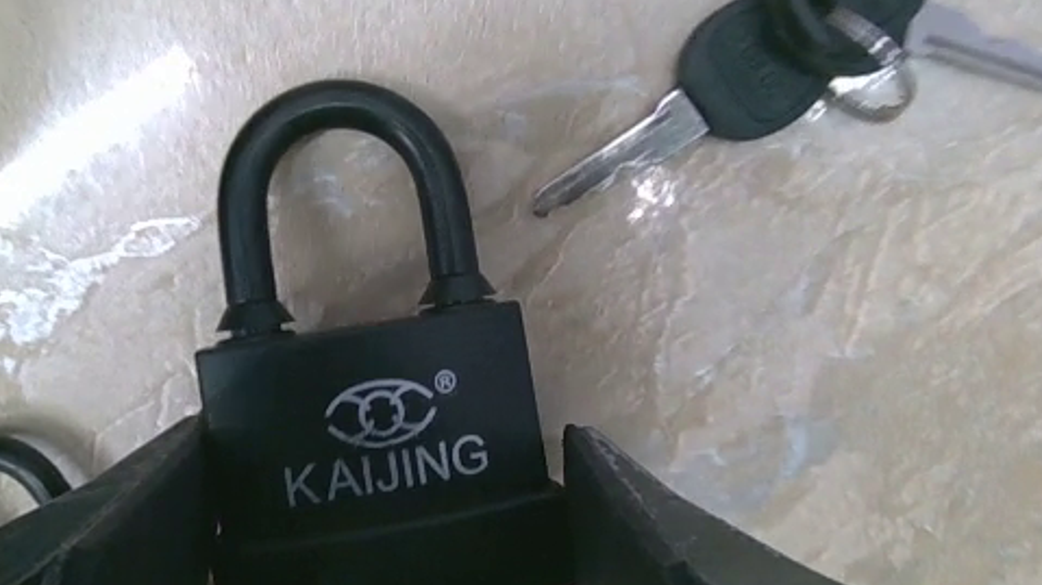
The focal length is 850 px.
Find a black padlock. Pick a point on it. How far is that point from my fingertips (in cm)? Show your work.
Where the fingertips would meet: pixel (393, 438), depth ≈ 14.8 cm
Black padlock: pixel (390, 503), depth ≈ 12.8 cm
Forward = object depth − fingertip depth = 12.8 − 14.8 = -2.0 cm
Right of the fingertips ≈ 0.1 cm
Down from the fingertips ≈ 0.7 cm
Distance = √(forward² + right² + down²) = √((-2.0)² + 0.1² + 0.7²) = 2.1 cm
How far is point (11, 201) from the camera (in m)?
0.155
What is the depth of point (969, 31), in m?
0.137
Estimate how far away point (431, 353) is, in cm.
13.2
